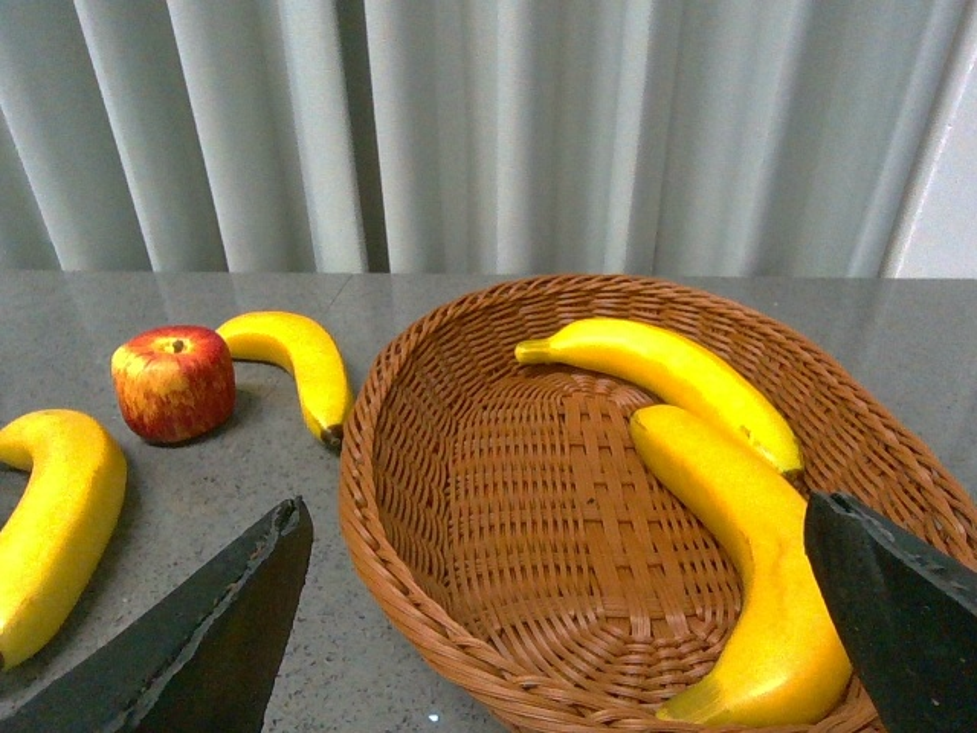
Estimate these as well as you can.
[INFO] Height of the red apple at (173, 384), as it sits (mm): 61
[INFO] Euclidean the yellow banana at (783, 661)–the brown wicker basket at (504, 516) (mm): 145
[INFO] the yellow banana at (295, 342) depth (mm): 424
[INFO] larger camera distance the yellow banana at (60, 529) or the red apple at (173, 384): red apple
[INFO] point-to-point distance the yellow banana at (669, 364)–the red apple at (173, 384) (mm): 299
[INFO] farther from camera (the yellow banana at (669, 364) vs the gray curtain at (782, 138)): gray curtain
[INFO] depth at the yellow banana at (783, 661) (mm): 194
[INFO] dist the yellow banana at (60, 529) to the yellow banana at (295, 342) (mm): 187
